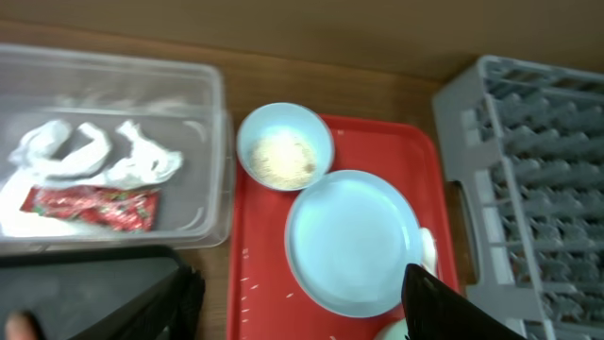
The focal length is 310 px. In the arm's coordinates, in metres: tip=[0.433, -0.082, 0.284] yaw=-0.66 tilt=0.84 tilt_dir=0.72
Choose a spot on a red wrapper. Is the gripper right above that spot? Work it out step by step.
Red wrapper: at (120, 209)
Spot straight below the gripper: (248, 284)
Error right in the picture ≈ -0.151 m
Error up in the picture ≈ 0.078 m
Picture right, in the arm's axes = (cos(yaw), sin(yaw)) = (cos(-0.66), sin(-0.66)) = (0.790, -0.613)
Picture up, in the arm's axes = (-sin(yaw), cos(yaw)) = (0.613, 0.790)
Move = error right · picture right + error up · picture up = -0.151 · (0.790, -0.613) + 0.078 · (0.613, 0.790) = (-0.071, 0.154) m
Target = tip + move = (0.433, -0.082) + (-0.071, 0.154) = (0.362, 0.072) m
Distance to move = √((-0.071)² + 0.154²) = 0.170 m
Lined up (within 0.02 m)? 0.170 ≥ 0.02, so no
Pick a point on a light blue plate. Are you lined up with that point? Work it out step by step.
Light blue plate: at (353, 239)
Spot straight below the gripper: (248, 284)
Error right in the picture ≈ 0.134 m
Error up in the picture ≈ 0.059 m
Picture right, in the arm's axes = (cos(yaw), sin(yaw)) = (cos(-0.66), sin(-0.66)) = (0.790, -0.613)
Picture up, in the arm's axes = (-sin(yaw), cos(yaw)) = (0.613, 0.790)
Move = error right · picture right + error up · picture up = 0.134 · (0.790, -0.613) + 0.059 · (0.613, 0.790) = (0.142, -0.036) m
Target = tip + move = (0.433, -0.082) + (0.142, -0.036) = (0.575, -0.118) m
Distance to move = √(0.142² + (-0.036)²) = 0.146 m
Lined up (within 0.02 m)? 0.146 ≥ 0.02, so no
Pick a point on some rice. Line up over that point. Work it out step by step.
Rice: at (284, 159)
Spot straight below the gripper: (248, 284)
Error right in the picture ≈ 0.036 m
Error up in the picture ≈ 0.159 m
Picture right, in the arm's axes = (cos(yaw), sin(yaw)) = (cos(-0.66), sin(-0.66)) = (0.790, -0.613)
Picture up, in the arm's axes = (-sin(yaw), cos(yaw)) = (0.613, 0.790)
Move = error right · picture right + error up · picture up = 0.036 · (0.790, -0.613) + 0.159 · (0.613, 0.790) = (0.126, 0.104) m
Target = tip + move = (0.433, -0.082) + (0.126, 0.104) = (0.559, 0.022) m
Distance to move = √(0.126² + 0.104²) = 0.163 m
Lined up before the move (within 0.02 m)? 0.163 ≥ 0.02, so no
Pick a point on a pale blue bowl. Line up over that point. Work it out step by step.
Pale blue bowl: at (277, 117)
Spot straight below the gripper: (248, 284)
Error right in the picture ≈ 0.022 m
Error up in the picture ≈ 0.212 m
Picture right, in the arm's axes = (cos(yaw), sin(yaw)) = (cos(-0.66), sin(-0.66)) = (0.790, -0.613)
Picture up, in the arm's axes = (-sin(yaw), cos(yaw)) = (0.613, 0.790)
Move = error right · picture right + error up · picture up = 0.022 · (0.790, -0.613) + 0.212 · (0.613, 0.790) = (0.147, 0.154) m
Target = tip + move = (0.433, -0.082) + (0.147, 0.154) = (0.580, 0.072) m
Distance to move = √(0.147² + 0.154²) = 0.213 m
Lined up before the move (within 0.02 m)? 0.213 ≥ 0.02, so no
